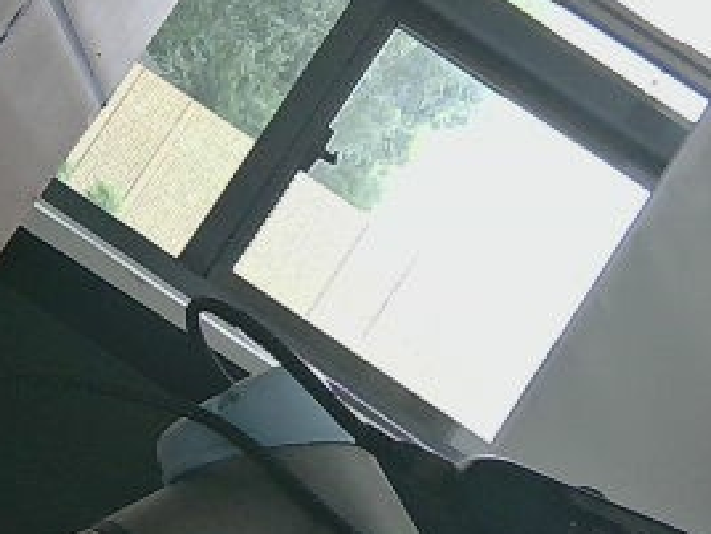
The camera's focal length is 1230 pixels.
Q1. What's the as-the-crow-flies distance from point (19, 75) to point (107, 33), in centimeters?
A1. 17.1 centimeters.

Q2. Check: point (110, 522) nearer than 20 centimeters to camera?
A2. No.

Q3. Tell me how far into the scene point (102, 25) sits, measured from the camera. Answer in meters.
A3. 1.123 meters.

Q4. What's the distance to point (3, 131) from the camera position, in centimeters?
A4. 104.9 centimeters.

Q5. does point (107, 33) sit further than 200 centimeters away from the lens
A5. No.

